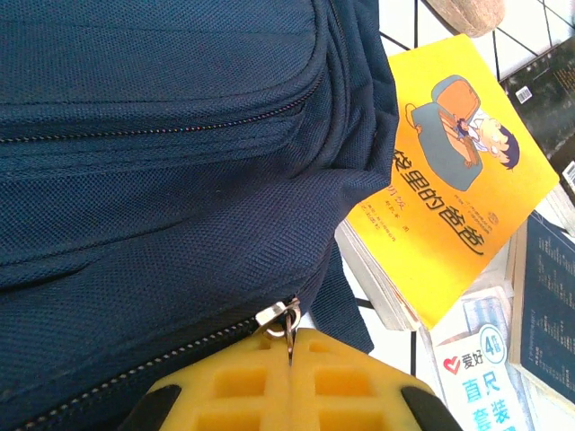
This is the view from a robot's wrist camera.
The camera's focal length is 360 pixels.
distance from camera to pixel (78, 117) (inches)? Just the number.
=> 3.4
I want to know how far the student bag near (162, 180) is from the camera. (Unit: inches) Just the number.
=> 4.0
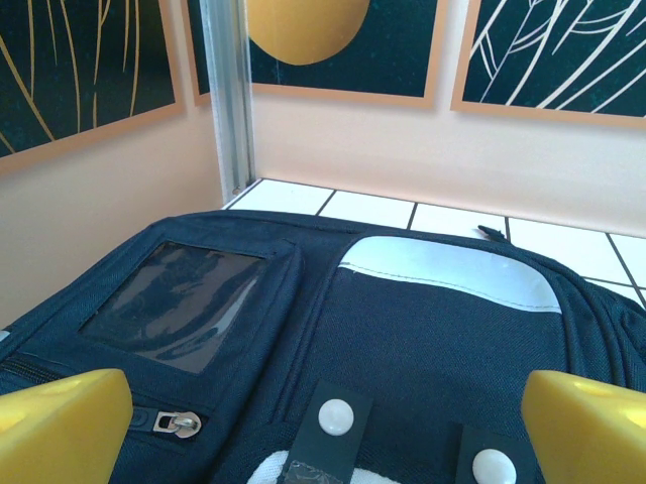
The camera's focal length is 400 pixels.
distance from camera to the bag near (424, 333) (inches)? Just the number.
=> 7.5
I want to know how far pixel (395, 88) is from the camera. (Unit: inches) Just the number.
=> 17.7
